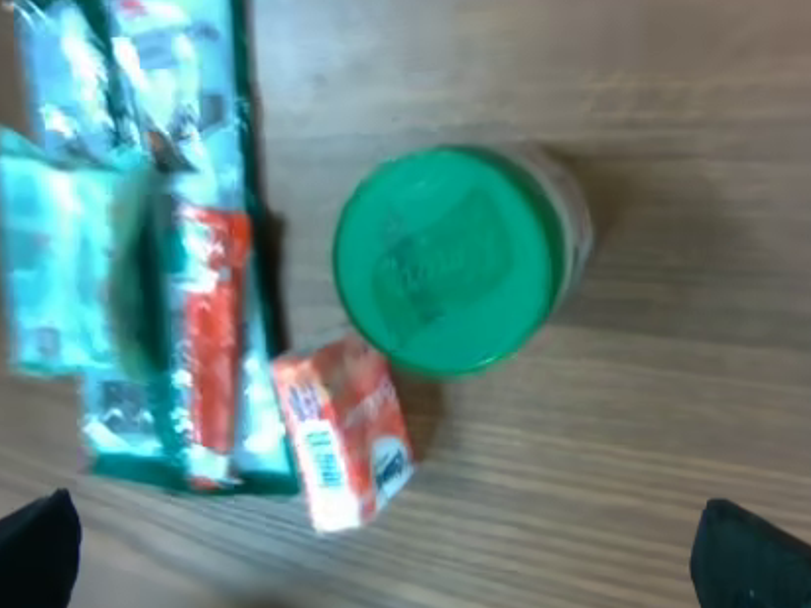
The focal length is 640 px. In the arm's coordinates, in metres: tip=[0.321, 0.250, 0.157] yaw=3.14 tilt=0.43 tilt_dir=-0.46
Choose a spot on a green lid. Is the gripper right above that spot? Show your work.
Green lid: pixel (449, 256)
Where the gripper would land: (512, 350)
Gap right in the image ≈ -0.019 m
Gap up in the image ≈ 0.024 m
Image right, in the arm's axes = (cos(yaw), sin(yaw)) = (cos(3.14), sin(3.14)) = (-1.000, 0.002)
Image up, in the arm's axes = (-sin(yaw), cos(yaw)) = (-0.002, -1.000)
Move = gap right * image right + gap up * image up = -0.019 * (-1.000, 0.002) + 0.024 * (-0.002, -1.000) = (0.019, -0.024) m
New position = tip + move = (0.321, 0.250) + (0.019, -0.024) = (0.340, 0.226) m
Length of the move = sqrt(0.019^2 + (-0.024)^2) = 0.031 m
Lined up (within 0.02 m)? 0.031 >= 0.02, so no
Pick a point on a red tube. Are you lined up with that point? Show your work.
Red tube: pixel (213, 317)
Where the gripper would land: (512, 350)
Gap right in the image ≈ -0.153 m
Gap up in the image ≈ -0.025 m (measured parallel to the ground, though from here the point appears above the landing spot)
Image right, in the arm's axes = (cos(yaw), sin(yaw)) = (cos(3.14), sin(3.14)) = (-1.000, 0.002)
Image up, in the arm's axes = (-sin(yaw), cos(yaw)) = (-0.002, -1.000)
Move = gap right * image right + gap up * image up = -0.153 * (-1.000, 0.002) + (-0.025) * (-0.002, -1.000) = (0.153, 0.025) m
New position = tip + move = (0.321, 0.250) + (0.153, 0.025) = (0.474, 0.275) m
Length of the move = sqrt(0.153^2 + 0.025^2) = 0.155 m
Lined up (within 0.02 m)? 0.155 >= 0.02, so no
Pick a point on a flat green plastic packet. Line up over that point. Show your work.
Flat green plastic packet: pixel (187, 0)
Where the gripper would land: (512, 350)
Gap right in the image ≈ -0.163 m
Gap up in the image ≈ 0.114 m
Image right, in the arm's axes = (cos(yaw), sin(yaw)) = (cos(3.14), sin(3.14)) = (-1.000, 0.002)
Image up, in the arm's axes = (-sin(yaw), cos(yaw)) = (-0.002, -1.000)
Move = gap right * image right + gap up * image up = -0.163 * (-1.000, 0.002) + 0.114 * (-0.002, -1.000) = (0.163, -0.114) m
New position = tip + move = (0.321, 0.250) + (0.163, -0.114) = (0.484, 0.136) m
Length of the move = sqrt(0.163^2 + (-0.114)^2) = 0.199 m
Lined up before the move (within 0.02 m)? 0.199 >= 0.02, so no
